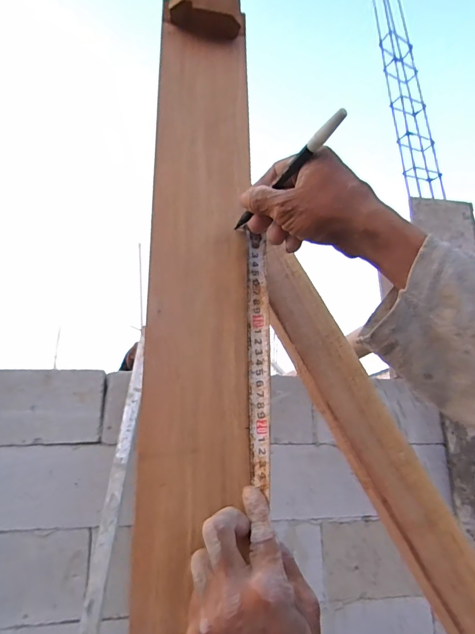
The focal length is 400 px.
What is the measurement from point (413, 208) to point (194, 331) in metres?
1.451

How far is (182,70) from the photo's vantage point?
48.2cm

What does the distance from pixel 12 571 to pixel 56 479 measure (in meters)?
0.224

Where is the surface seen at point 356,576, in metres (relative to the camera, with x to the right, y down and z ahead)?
(0.332, 0.723, 1.088)

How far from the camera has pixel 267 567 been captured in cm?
26.4

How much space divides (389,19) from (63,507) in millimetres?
2399

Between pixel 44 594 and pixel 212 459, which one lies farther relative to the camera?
pixel 44 594

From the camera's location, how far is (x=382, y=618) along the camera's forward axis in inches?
41.91

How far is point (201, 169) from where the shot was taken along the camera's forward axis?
0.433 m

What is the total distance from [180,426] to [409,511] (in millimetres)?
247

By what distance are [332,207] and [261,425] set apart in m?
0.191

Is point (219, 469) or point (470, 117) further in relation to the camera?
point (470, 117)

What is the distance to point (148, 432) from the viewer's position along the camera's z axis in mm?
335

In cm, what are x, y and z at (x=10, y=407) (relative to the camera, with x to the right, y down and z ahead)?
(-61.1, 24.5, 105.5)

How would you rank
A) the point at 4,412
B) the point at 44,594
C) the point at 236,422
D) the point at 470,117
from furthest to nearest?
the point at 470,117 > the point at 4,412 > the point at 44,594 > the point at 236,422

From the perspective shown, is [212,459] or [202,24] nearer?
[212,459]

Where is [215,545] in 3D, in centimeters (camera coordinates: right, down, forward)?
(-1.5, 15.9, 27.1)

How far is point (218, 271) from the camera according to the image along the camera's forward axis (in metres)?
0.396

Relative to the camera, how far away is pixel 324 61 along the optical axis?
2.306m

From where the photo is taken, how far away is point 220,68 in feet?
1.629

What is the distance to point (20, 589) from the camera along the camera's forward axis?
0.928 metres

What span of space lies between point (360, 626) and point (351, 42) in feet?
8.228

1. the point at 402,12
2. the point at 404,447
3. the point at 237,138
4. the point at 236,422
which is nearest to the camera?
the point at 236,422
